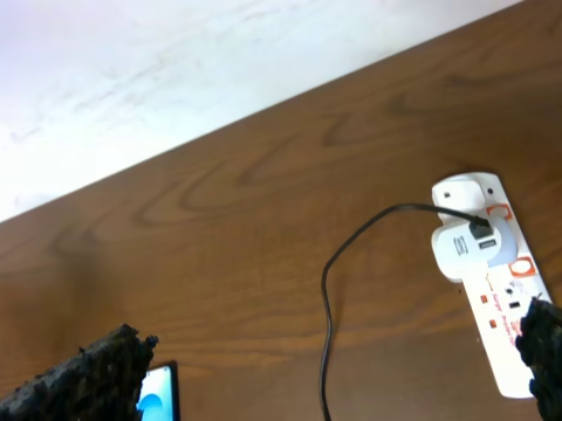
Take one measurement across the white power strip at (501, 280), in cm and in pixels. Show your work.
Real size ≈ 6.6 cm
Edge pixels: (467, 296), (536, 266)
Size in the image = √((536 − 467)² + (296 − 266)²) = 75 px
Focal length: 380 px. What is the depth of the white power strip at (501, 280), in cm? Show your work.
Depth = focal length × real size / size in the image = 380 × 6.6 / 75 = 33.4 cm
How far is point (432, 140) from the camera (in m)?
0.442
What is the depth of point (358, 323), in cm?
40.4
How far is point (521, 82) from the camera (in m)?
0.422
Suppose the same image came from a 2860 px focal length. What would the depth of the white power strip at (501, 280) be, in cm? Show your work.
Depth = focal length × real size / size in the image = 2860 × 6.6 / 75 = 251.7 cm
